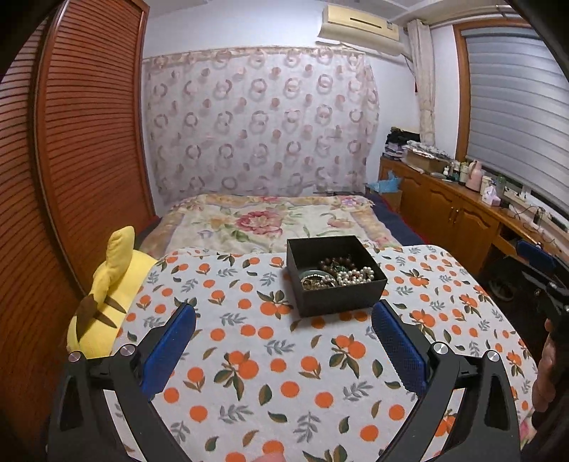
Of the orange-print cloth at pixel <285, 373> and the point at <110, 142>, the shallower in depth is the orange-print cloth at pixel <285, 373>.
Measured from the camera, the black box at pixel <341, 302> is 295 millimetres away.
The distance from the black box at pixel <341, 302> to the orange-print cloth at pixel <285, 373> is 127 millimetres.
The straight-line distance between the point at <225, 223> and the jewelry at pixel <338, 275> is 932 millimetres.
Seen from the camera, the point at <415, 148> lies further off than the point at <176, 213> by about 353 millimetres.
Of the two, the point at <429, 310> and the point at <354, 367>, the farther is the point at <429, 310>.
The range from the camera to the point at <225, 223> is 1171 millimetres.
